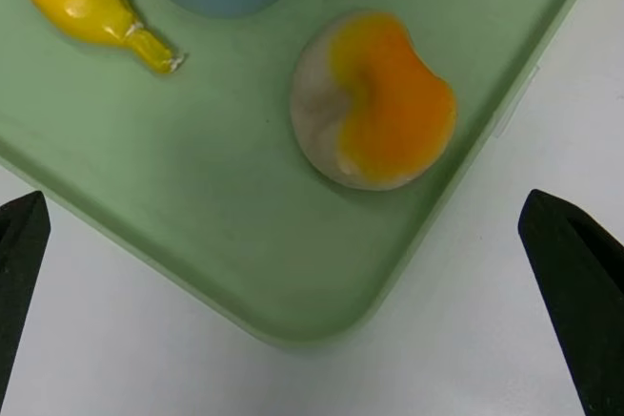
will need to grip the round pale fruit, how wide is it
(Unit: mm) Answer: About 52 millimetres, judging by the image.
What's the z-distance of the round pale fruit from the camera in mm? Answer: Its depth is about 196 millimetres.
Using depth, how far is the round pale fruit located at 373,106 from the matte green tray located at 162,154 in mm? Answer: About 93 millimetres.
